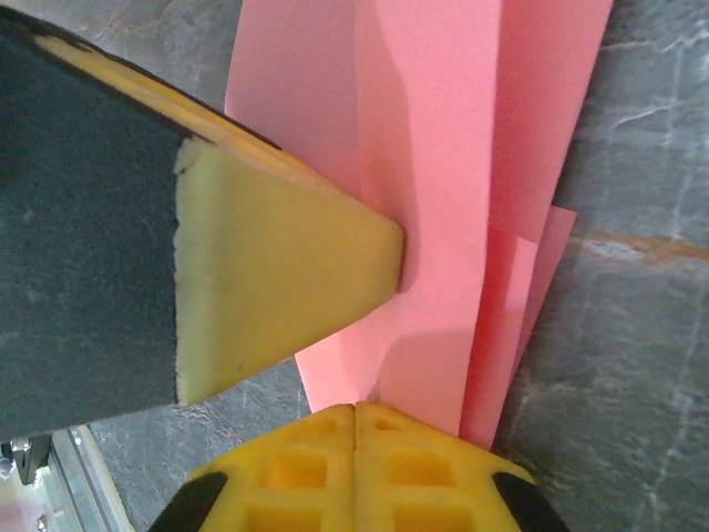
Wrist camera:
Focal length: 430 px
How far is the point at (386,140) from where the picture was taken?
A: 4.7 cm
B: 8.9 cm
B
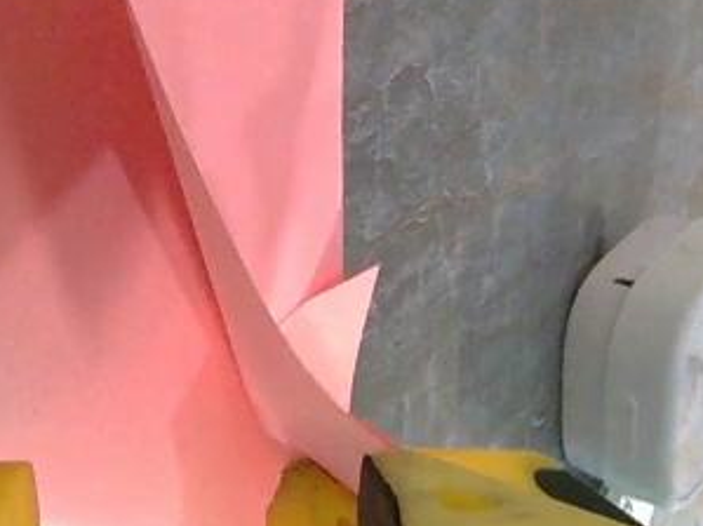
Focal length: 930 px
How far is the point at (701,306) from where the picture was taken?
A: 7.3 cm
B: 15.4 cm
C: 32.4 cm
C
